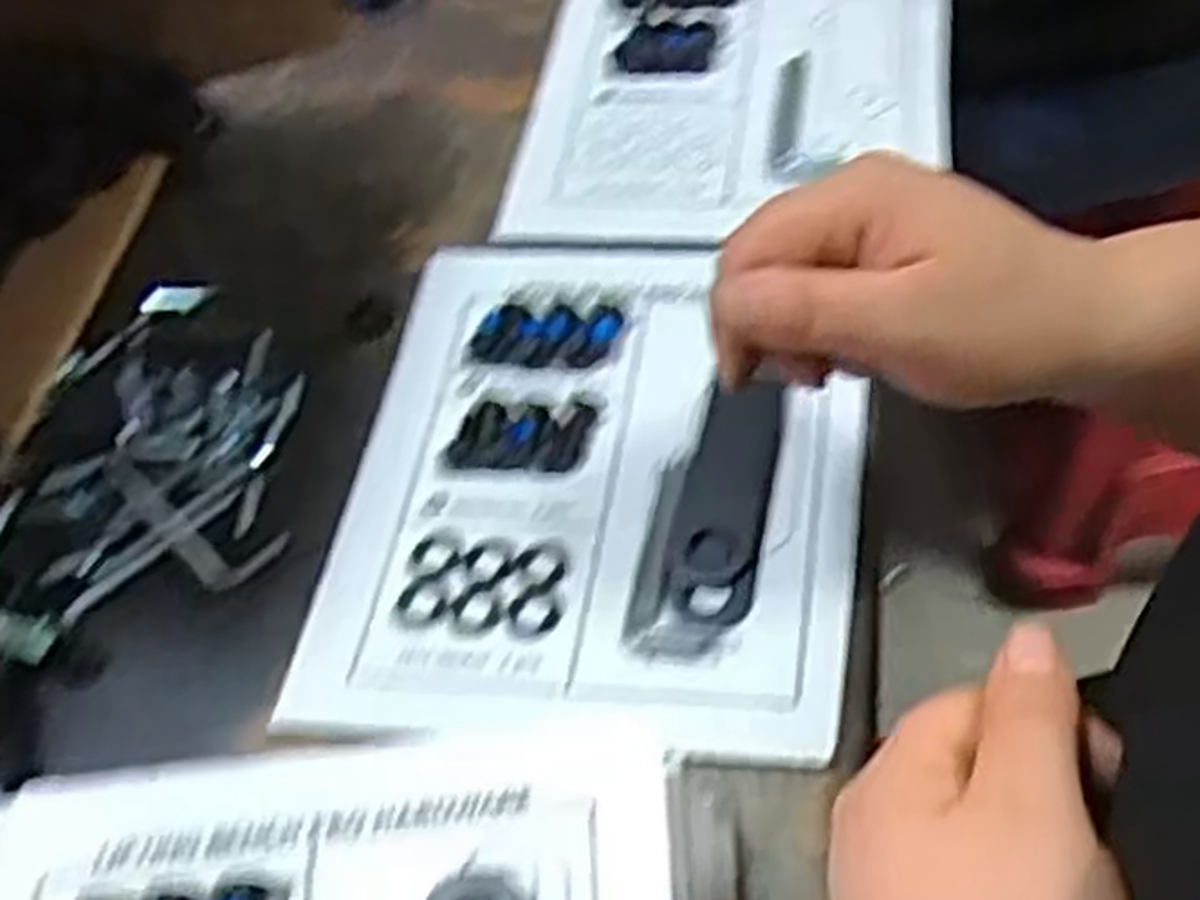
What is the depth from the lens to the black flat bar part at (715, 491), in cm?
45.9
